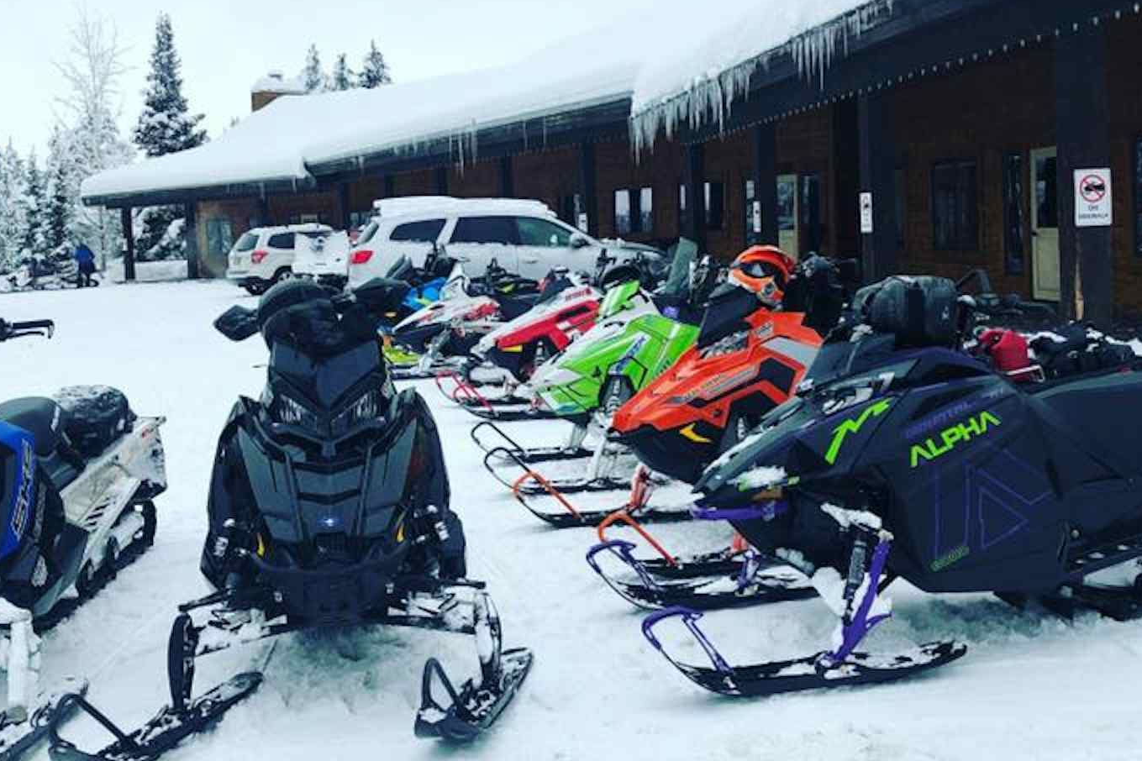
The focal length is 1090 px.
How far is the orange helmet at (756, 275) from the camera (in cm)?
483.6
